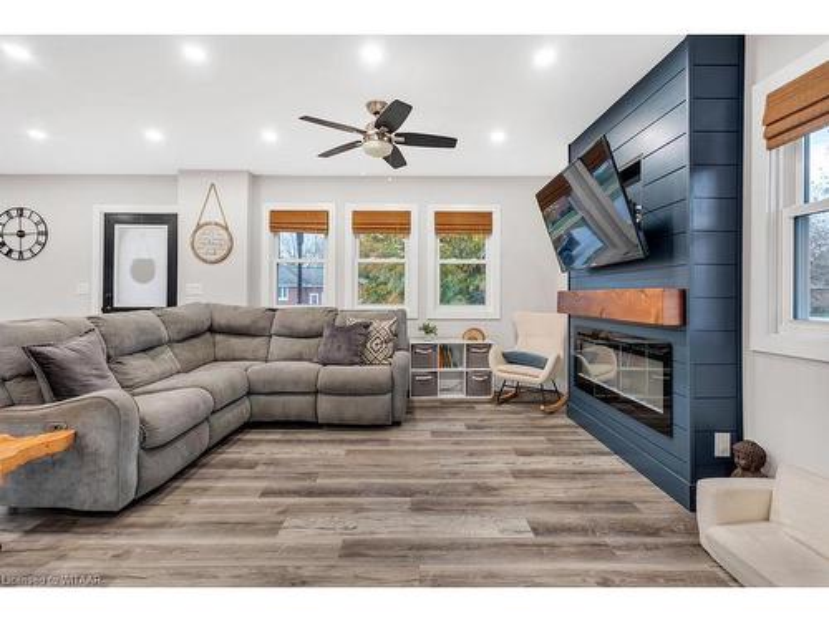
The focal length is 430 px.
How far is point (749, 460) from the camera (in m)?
2.036
